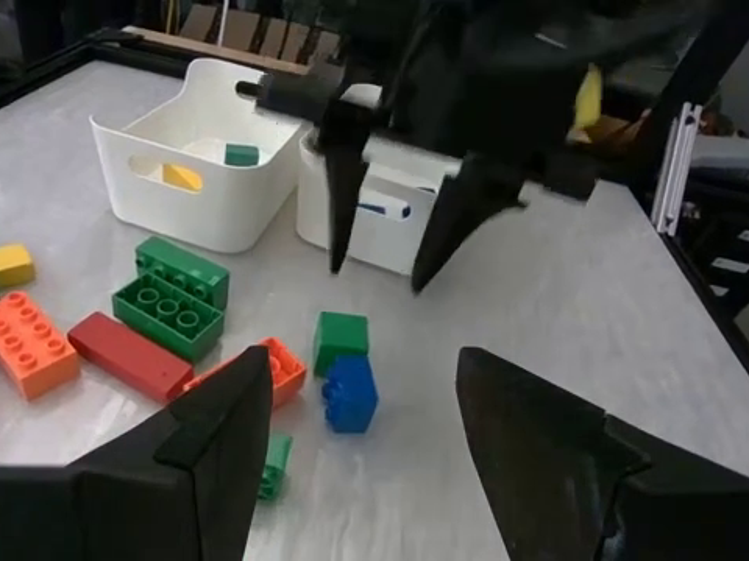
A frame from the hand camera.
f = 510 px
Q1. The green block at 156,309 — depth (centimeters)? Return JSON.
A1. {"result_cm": 31.3}

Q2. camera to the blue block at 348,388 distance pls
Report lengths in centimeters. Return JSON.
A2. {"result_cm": 27.8}

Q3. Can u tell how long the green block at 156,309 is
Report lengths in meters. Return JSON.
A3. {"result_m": 0.069}

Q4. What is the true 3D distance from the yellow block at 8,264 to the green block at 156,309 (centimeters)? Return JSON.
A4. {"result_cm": 10.9}

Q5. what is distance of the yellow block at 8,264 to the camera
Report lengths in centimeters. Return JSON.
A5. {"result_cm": 33.0}

